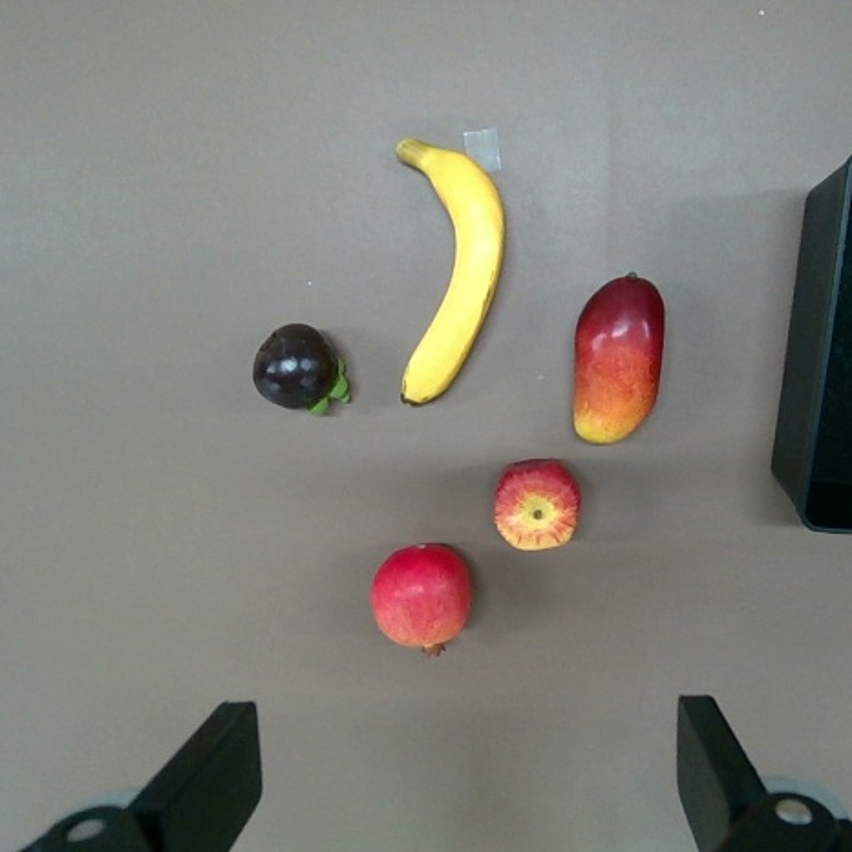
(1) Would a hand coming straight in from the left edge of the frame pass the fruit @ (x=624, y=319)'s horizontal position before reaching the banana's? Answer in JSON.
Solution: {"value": "no"}
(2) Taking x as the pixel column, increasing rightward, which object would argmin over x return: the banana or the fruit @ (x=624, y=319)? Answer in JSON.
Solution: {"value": "the banana"}
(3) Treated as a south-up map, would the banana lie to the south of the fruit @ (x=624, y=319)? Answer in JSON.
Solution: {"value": "yes"}
